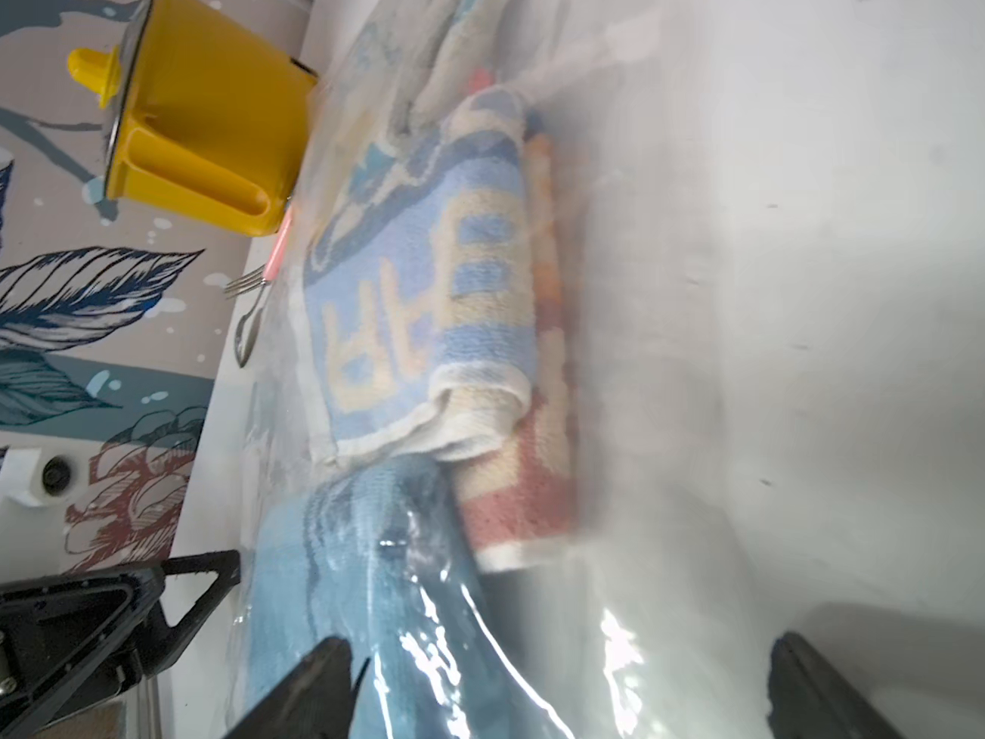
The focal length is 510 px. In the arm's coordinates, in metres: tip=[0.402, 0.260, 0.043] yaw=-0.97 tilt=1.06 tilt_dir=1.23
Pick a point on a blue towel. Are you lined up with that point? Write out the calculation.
Blue towel: at (361, 568)
Going straight down, the gripper lands at: (665, 643)
Gap right in the picture ≈ -0.075 m
Gap up in the picture ≈ 0.014 m
Picture right, in the arm's axes = (cos(yaw), sin(yaw)) = (cos(-0.97), sin(-0.97)) = (0.565, -0.825)
Picture up, in the arm's axes = (-sin(yaw), cos(yaw)) = (0.825, 0.565)
Move = gap right × picture right + gap up × picture up = -0.075 × (0.565, -0.825) + 0.014 × (0.825, 0.565) = (-0.031, 0.070) m
New position = tip + move = (0.402, 0.260) + (-0.031, 0.070) = (0.371, 0.330) m
Distance to move = √((-0.031)² + 0.070²) = 0.077 m
Lined up (within 0.02 m)? 0.077 ≥ 0.02, so no
